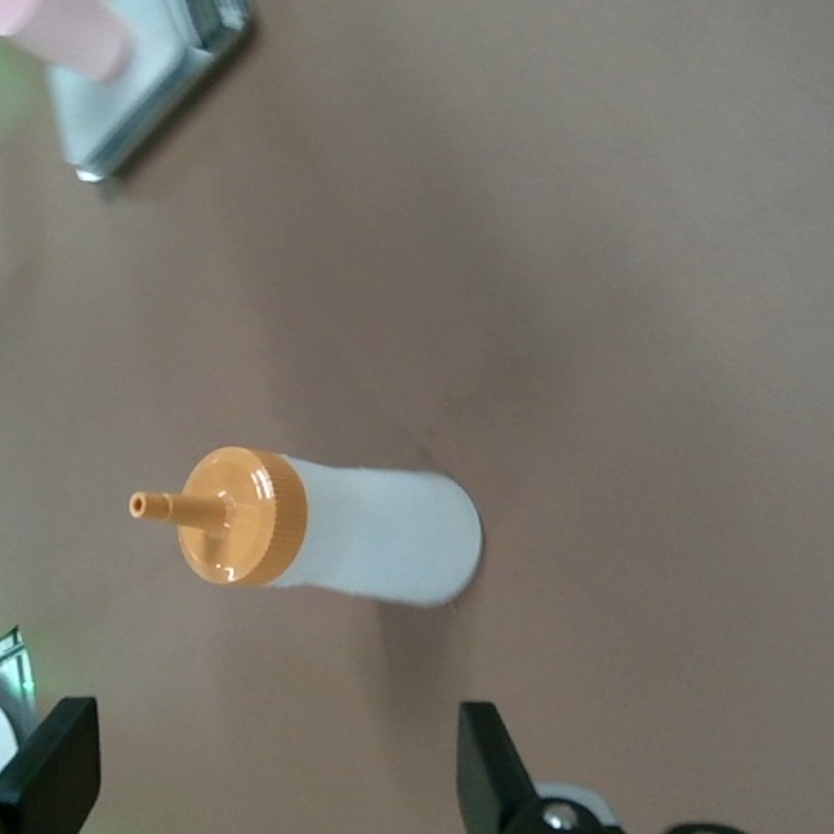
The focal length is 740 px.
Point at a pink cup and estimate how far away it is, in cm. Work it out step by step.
Position in the image: (80, 37)
Opposite edges: (12, 40), (132, 40)
Size in pixels = 132 - 12 = 120 px
Real size: about 9.2 cm
Distance from the camera = focal length * real size / size in pixels = 740 * 9.2 / 120 = 56.7 cm
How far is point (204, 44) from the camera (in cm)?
56.1
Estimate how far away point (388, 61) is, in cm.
47.3
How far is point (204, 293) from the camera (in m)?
0.548
